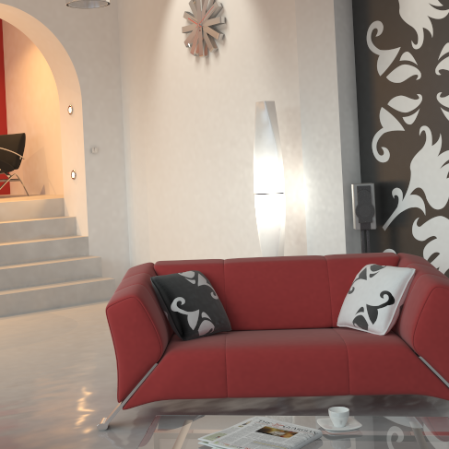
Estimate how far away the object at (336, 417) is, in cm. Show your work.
Opposite edges: (319, 426), (358, 421)
Real size ~ 14.9 cm
Size in the image = sqrt((358 - 319)**2 + (426 - 421)**2) = 39 px
Focal length ~ 820 px
Depth = focal length * real size / size in the image = 820 * 14.9 / 39 = 313.3 cm
